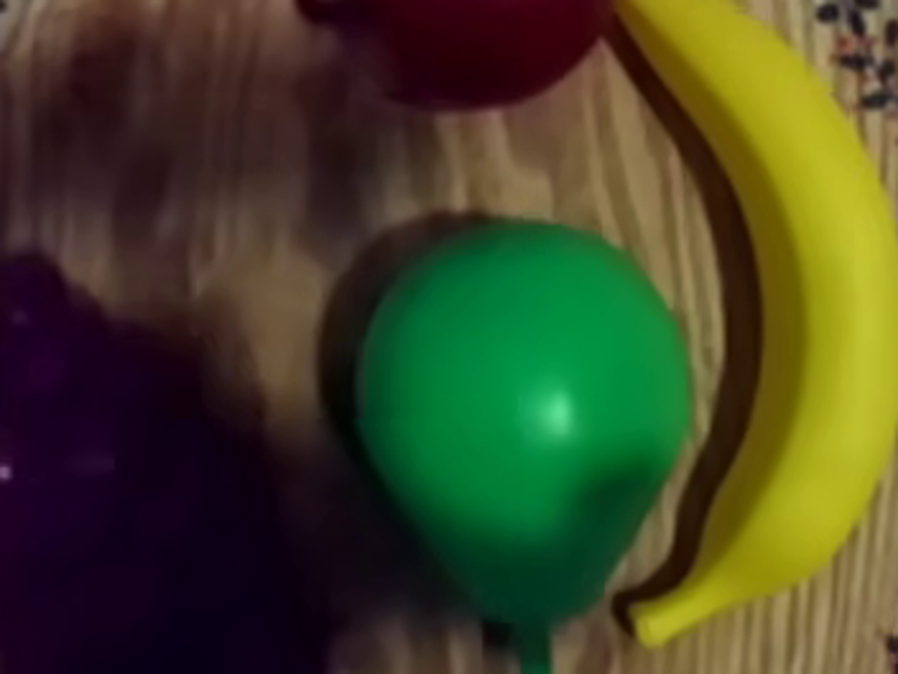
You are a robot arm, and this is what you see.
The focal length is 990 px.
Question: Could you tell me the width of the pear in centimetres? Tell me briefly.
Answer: The pear: about 6.3cm.

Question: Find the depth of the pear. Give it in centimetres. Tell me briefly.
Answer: Around 17.1cm.

